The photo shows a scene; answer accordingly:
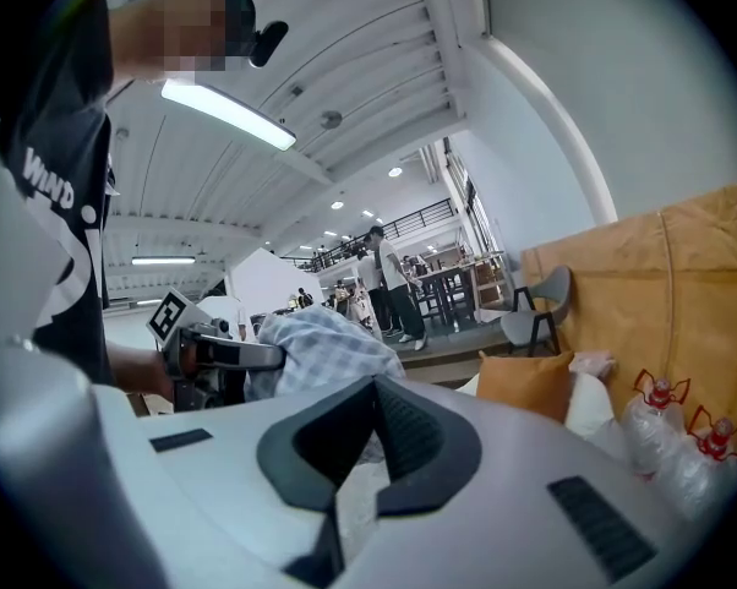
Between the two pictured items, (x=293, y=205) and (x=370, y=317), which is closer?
(x=293, y=205)

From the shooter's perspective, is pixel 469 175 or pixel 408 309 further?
pixel 469 175

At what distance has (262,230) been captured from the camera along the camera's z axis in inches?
125.14

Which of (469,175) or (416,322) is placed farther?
(469,175)

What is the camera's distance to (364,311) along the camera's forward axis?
153.03 inches

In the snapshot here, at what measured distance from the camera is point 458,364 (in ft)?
5.605

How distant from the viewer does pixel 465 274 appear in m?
2.331

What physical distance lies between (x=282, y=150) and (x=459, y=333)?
278.0cm

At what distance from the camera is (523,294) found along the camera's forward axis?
129.7 centimetres

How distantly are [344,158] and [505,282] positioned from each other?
8.628 ft

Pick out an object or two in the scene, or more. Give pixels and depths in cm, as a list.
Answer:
- cloth (316, 349): 18.7 cm

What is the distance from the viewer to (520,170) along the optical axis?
108.4 centimetres

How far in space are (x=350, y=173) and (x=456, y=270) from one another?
6.388 ft

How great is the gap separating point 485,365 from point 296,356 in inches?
30.83

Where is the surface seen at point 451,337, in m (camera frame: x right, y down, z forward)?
(0.996, 0.524, 2.095)

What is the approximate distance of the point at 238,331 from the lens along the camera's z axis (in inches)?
56.96

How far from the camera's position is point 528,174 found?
3.293ft

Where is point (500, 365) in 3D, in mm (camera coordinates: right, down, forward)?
(514, 283, 609)
